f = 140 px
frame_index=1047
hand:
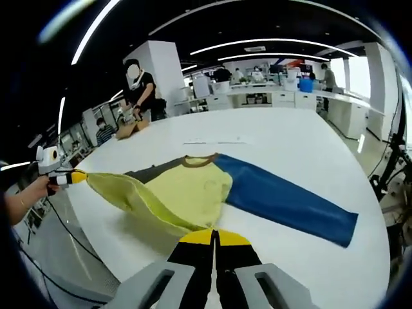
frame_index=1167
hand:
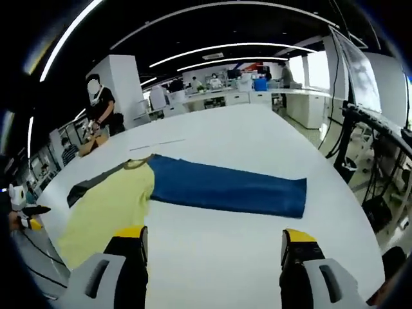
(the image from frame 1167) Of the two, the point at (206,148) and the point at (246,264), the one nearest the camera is the point at (246,264).
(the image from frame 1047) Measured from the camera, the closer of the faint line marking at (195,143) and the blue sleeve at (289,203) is the blue sleeve.
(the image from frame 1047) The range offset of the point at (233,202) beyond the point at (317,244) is 13 centimeters.
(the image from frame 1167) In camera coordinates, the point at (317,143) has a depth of 170 centimeters.
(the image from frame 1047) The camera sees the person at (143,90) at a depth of 130 centimeters.
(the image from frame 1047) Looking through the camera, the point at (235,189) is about 32 centimeters away.
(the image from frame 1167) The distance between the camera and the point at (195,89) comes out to 493 centimeters.
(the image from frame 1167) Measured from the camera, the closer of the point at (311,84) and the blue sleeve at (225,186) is the blue sleeve at (225,186).
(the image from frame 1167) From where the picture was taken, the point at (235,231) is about 18 centimeters away.
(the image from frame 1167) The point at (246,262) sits 14 centimeters from the camera.
